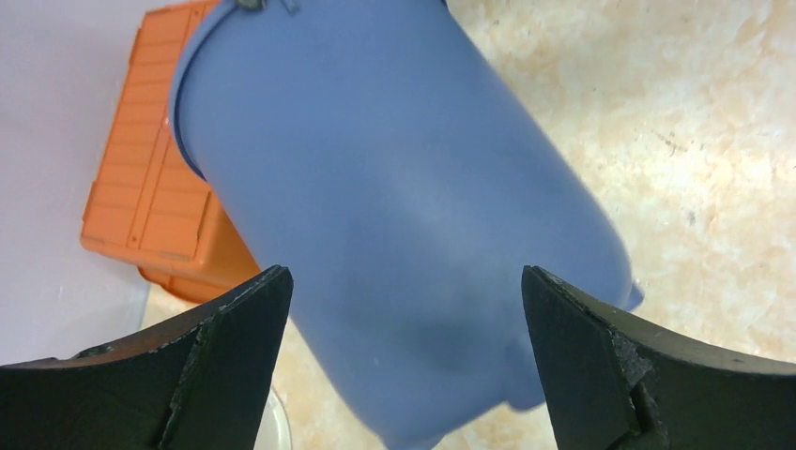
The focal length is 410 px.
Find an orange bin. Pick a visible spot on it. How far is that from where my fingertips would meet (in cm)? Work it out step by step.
Where the fingertips would meet: at (404, 277), depth: about 14.9 cm
Orange bin: at (156, 220), depth: about 42.4 cm
Forward = object depth - fingertip depth = 42.4 - 14.9 = 27.5 cm
Right of the fingertips: about -26.2 cm
Down from the fingertips: about -2.4 cm
Total distance = sqrt(forward^2 + right^2 + down^2) = sqrt(27.5^2 + (-26.2)^2 + (-2.4)^2) = 38.1 cm
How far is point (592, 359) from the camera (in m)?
0.094
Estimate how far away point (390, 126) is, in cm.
20.7
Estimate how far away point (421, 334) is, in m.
0.198
